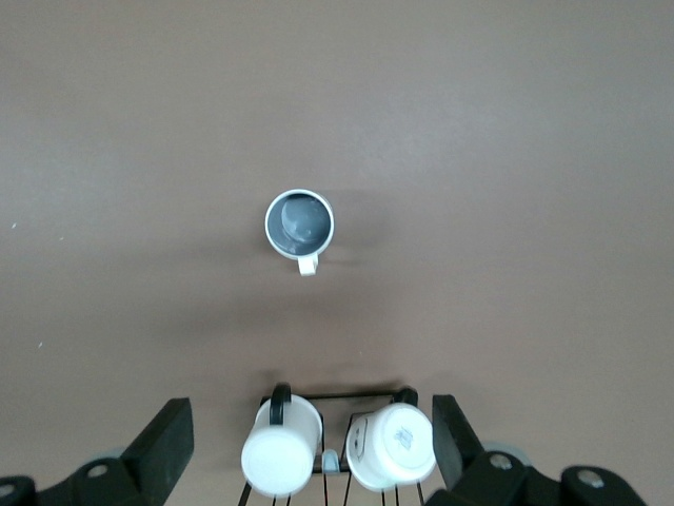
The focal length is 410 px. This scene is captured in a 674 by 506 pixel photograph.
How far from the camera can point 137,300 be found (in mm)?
607

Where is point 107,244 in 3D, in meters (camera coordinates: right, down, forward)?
(-0.339, -0.016, 0.592)

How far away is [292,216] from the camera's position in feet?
1.866

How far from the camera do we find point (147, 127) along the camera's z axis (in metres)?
0.560

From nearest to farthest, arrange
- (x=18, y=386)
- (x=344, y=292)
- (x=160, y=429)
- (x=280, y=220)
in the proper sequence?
(x=160, y=429)
(x=280, y=220)
(x=344, y=292)
(x=18, y=386)

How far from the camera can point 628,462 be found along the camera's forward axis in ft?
2.057

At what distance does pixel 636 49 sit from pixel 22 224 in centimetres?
87.8

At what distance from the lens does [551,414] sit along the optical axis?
0.617 meters

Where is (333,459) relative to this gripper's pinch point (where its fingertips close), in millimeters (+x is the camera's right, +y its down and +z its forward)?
(3, 192, 336)

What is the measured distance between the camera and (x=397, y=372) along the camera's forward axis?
614mm

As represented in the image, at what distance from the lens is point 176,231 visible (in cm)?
58.6

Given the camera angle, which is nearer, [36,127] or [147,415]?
[36,127]

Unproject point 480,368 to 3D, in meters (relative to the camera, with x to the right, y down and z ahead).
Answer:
(0.211, 0.170, 0.607)

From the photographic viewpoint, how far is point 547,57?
526 millimetres

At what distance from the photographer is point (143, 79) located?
0.549 metres

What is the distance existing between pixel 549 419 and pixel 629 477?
163mm

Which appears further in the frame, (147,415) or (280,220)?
(147,415)

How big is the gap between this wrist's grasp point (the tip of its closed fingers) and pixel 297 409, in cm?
41.4

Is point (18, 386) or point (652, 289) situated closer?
point (652, 289)

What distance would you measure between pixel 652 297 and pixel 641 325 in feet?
0.139

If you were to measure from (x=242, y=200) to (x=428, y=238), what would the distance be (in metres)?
0.267

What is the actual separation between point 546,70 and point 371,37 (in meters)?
0.233

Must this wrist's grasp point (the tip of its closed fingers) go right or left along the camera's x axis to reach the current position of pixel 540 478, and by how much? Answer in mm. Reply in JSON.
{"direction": "right", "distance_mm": 64}

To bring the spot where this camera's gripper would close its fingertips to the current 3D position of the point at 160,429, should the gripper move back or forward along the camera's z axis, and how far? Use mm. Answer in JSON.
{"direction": "back", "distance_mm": 39}

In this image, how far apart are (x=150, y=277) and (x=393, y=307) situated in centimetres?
36.1

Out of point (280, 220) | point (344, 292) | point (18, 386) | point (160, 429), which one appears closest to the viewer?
point (160, 429)

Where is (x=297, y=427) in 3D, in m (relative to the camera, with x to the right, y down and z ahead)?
(-0.053, 0.217, 0.510)
